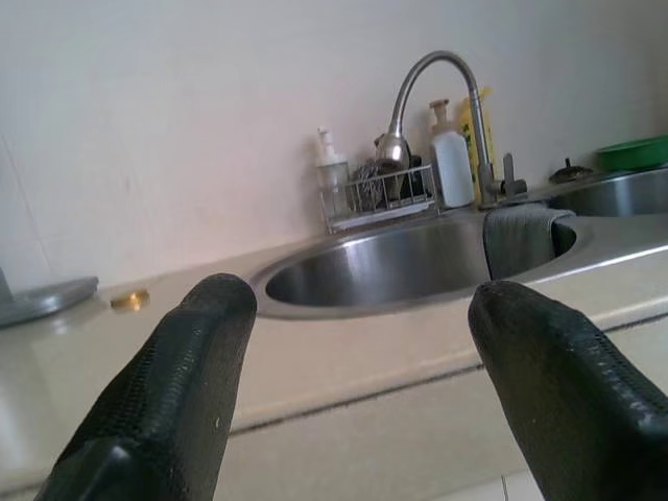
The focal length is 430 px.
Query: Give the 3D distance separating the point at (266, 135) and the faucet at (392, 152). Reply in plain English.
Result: Somewhere around 31.5 cm.
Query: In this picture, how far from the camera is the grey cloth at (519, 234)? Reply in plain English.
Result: 58.6 cm.
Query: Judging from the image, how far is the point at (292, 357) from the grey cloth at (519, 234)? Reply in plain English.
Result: They're about 42.4 cm apart.
